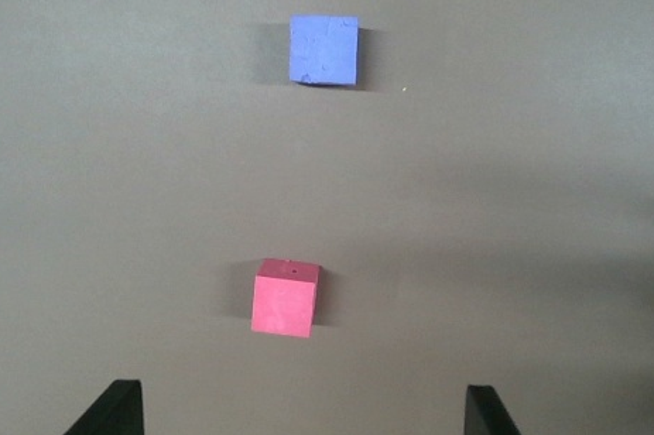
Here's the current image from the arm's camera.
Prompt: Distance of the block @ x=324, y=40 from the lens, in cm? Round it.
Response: I'd say 49 centimeters.

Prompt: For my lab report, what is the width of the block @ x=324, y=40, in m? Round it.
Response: Close to 0.06 meters.

